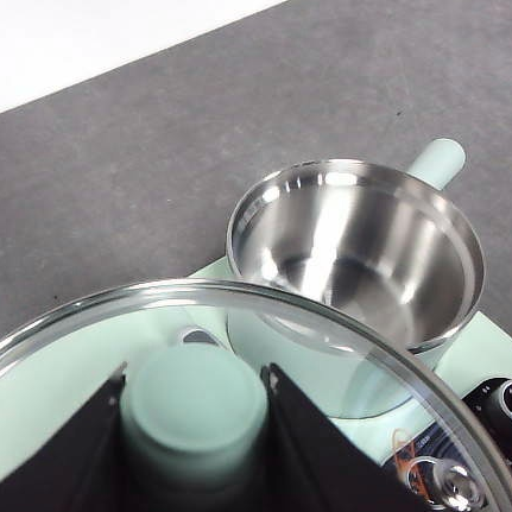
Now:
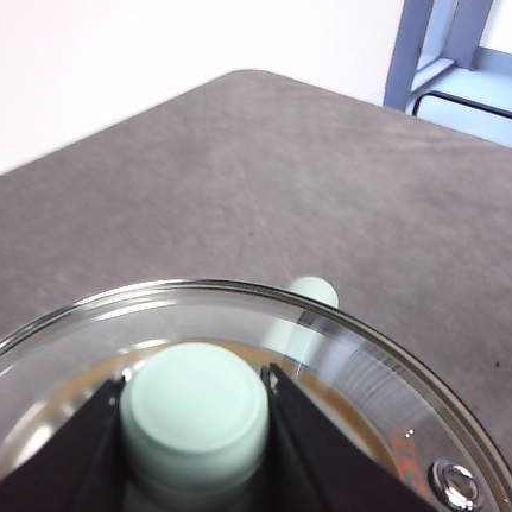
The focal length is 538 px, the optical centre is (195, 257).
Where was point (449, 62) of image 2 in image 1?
out of view
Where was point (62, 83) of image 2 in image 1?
out of view
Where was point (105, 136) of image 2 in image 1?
[277, 11]
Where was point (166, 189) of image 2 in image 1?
[328, 66]
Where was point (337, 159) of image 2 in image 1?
[494, 55]
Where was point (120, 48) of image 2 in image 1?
out of view
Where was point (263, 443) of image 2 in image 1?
moved
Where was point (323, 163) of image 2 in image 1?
[479, 57]
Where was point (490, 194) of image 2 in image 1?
out of view
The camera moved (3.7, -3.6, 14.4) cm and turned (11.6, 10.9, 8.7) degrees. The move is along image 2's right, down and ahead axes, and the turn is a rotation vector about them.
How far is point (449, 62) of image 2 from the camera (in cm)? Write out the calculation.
Match in image 1: out of view, so can't triangulate
Depth by eye ≈ 298.1 cm
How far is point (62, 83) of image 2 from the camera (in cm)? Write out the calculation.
Match in image 1: out of view, so can't triangulate
Depth by eye ≈ 64.0 cm
